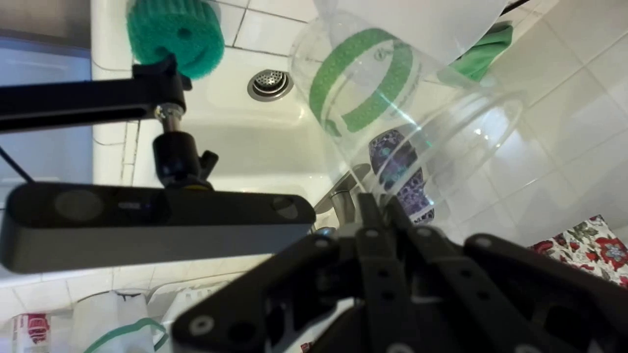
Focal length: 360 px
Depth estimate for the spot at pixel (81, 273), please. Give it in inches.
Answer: 39.8
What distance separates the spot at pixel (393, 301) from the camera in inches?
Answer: 3.4
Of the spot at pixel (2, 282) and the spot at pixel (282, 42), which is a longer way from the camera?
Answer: spot at pixel (2, 282)
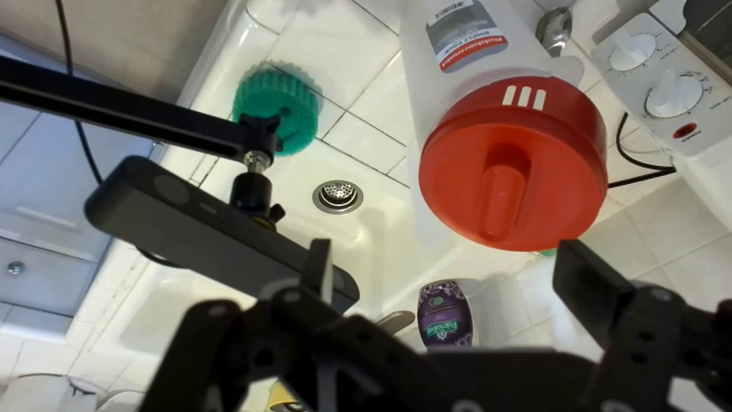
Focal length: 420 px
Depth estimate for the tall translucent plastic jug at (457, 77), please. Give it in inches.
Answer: 11.4
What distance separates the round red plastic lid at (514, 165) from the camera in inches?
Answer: 10.0
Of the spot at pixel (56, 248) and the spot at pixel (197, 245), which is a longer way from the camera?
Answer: spot at pixel (56, 248)
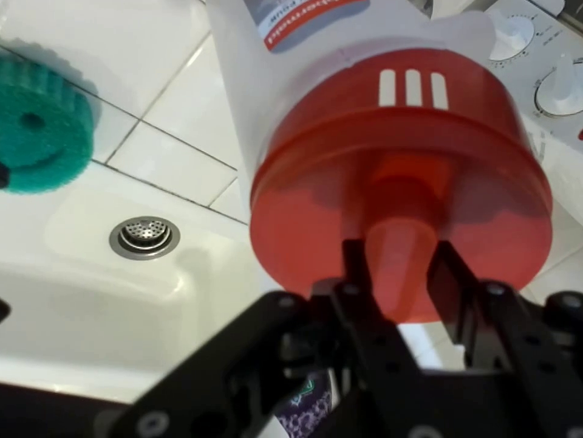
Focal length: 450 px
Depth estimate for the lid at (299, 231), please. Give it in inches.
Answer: 6.7
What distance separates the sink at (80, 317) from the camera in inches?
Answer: 30.2
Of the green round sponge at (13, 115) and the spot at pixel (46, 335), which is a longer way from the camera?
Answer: spot at pixel (46, 335)
